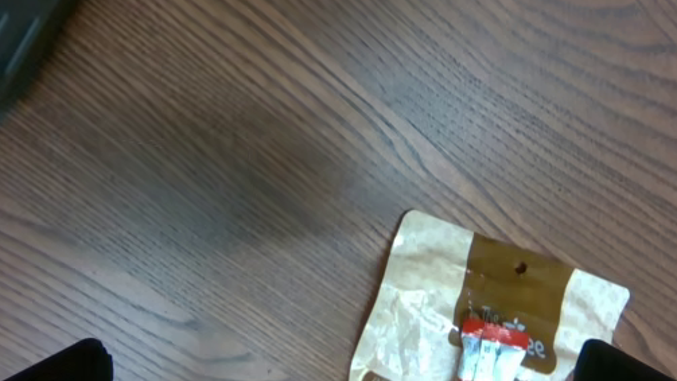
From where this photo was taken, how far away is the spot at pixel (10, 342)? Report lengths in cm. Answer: about 24.5 centimeters
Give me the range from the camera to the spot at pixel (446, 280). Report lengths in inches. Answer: about 9.7 inches
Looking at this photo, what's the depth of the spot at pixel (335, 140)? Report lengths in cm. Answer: about 23.4 centimeters
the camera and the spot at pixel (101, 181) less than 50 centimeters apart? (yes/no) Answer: yes
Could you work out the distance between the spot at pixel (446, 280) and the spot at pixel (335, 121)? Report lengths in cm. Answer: about 10.9 centimeters
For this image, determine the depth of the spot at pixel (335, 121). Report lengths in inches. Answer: about 9.1 inches
